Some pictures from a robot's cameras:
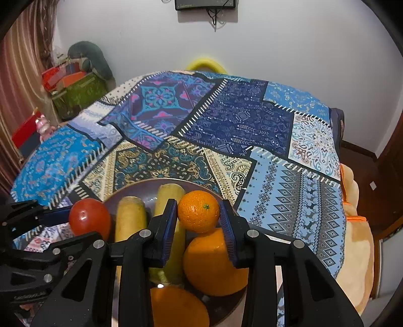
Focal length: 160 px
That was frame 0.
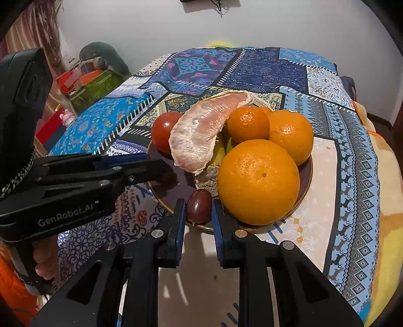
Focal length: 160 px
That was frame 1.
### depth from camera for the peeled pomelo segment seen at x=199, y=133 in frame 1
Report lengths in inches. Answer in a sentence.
The camera is 5.3 inches from the peeled pomelo segment seen at x=199, y=133 in frame 1.

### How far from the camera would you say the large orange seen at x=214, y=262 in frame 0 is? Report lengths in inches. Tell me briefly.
Somewhere near 4.2 inches.

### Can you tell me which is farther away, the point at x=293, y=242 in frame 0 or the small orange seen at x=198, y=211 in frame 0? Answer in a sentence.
The small orange seen at x=198, y=211 in frame 0 sits farther back.

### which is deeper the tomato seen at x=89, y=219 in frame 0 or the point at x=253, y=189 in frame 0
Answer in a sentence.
The point at x=253, y=189 in frame 0 is deeper.

